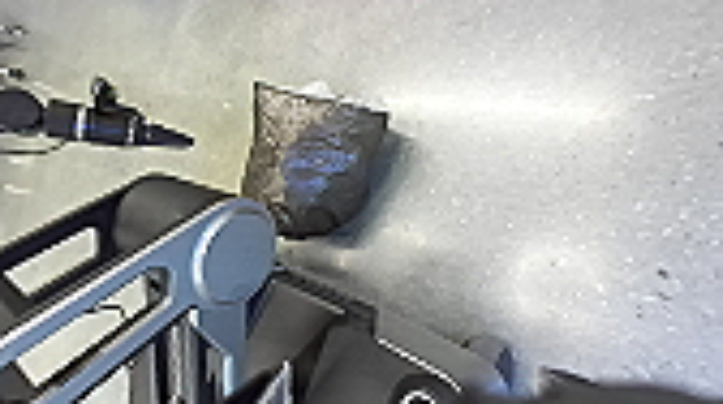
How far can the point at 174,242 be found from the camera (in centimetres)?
36.3

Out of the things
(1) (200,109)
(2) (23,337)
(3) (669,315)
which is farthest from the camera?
(1) (200,109)

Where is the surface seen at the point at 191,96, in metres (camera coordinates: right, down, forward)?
(-0.604, -0.378, 1.389)

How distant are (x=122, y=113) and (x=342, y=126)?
0.383 m

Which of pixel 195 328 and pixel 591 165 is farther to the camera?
pixel 591 165

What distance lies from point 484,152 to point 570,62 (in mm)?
228

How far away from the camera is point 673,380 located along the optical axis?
0.566 m

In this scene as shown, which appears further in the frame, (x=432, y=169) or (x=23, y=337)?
(x=432, y=169)

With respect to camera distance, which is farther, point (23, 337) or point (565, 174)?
point (565, 174)

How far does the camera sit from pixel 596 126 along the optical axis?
694mm

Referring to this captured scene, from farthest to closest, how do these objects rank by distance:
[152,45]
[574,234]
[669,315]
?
[152,45], [574,234], [669,315]

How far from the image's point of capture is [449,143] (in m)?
0.824

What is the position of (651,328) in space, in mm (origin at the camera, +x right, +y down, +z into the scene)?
(448, 196, 596)

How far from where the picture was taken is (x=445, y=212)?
799mm

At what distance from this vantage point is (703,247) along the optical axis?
584 mm

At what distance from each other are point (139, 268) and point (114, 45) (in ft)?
6.356

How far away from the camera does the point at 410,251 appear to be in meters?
0.819

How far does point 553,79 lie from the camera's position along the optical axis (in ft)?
2.449

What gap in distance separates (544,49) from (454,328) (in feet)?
1.890

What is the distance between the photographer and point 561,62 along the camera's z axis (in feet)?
2.441

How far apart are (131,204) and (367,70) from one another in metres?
0.702

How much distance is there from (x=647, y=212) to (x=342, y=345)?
0.532 meters

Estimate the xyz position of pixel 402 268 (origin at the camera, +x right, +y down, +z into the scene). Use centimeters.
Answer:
(8.8, 14.1, 82.1)
